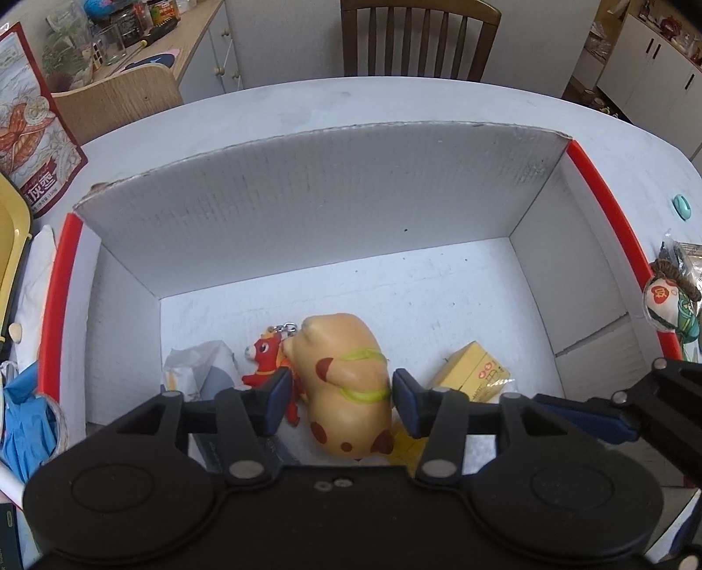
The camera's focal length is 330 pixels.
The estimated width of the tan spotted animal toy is 4.1 centimetres.
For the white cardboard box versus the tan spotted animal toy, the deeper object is the white cardboard box.
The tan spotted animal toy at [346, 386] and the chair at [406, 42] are 98.1 centimetres apart.
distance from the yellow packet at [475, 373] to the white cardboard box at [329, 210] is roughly 11.8 centimetres
